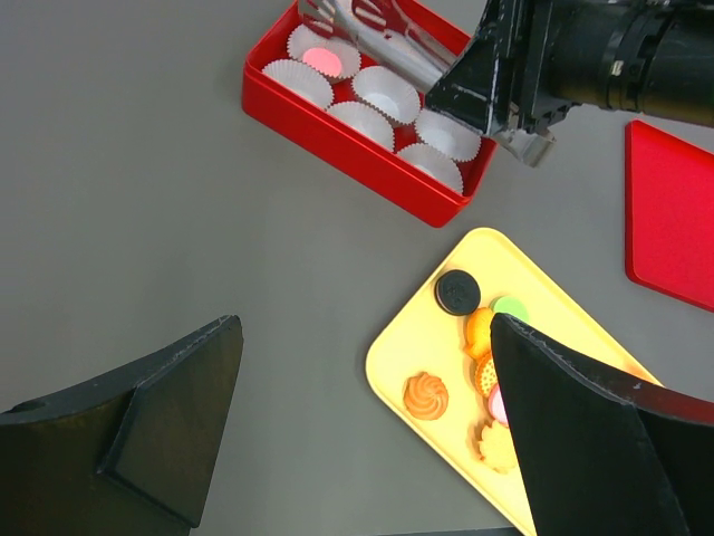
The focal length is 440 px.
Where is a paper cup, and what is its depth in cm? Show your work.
Pixel: (298, 77)
Edge pixels: (273, 62), (333, 98)
Span in the image = sqrt((333 - 273)^2 + (98 - 62)^2) = 70 px
True span: about 6.9 cm
Depth = focal length * true span / span in the image = 440 * 6.9 / 70 = 43.4 cm
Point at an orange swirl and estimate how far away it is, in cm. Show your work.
Pixel: (425, 393)
Edge pixels: (426, 373), (426, 420)
Span in the image = 420 - 373 = 47 px
True span: about 4.0 cm
Depth = focal length * true span / span in the image = 440 * 4.0 / 47 = 37.4 cm
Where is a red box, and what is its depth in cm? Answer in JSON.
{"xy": [273, 105], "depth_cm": 40.8}
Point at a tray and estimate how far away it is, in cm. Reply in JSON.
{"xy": [422, 340], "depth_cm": 41.1}
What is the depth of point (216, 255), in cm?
38.4
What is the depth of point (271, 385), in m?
0.363
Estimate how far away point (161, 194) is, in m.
0.388
